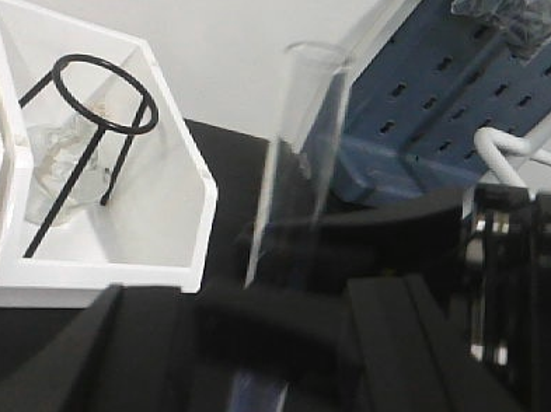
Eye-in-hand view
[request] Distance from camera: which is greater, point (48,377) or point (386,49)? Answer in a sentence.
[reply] My answer is point (386,49).
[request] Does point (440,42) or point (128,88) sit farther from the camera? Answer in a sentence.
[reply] Point (440,42), it's more distant.
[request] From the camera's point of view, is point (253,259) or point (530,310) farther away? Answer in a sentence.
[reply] The farther one is point (253,259).
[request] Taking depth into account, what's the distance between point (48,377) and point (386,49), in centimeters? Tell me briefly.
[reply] 77.7 centimetres or so.
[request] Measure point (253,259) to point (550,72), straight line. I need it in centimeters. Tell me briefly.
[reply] About 89.8 centimetres.
